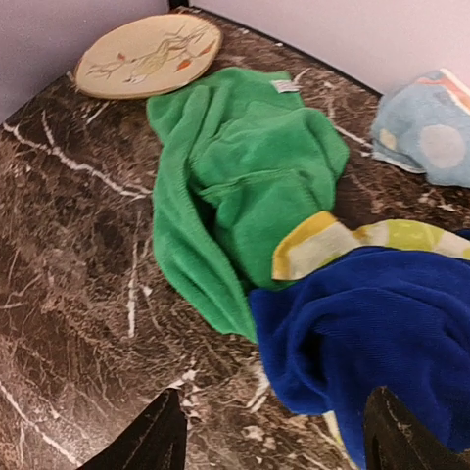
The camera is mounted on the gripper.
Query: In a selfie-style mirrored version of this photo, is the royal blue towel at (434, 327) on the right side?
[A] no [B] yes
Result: [A] no
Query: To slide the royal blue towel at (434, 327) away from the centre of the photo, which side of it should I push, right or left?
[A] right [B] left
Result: [B] left
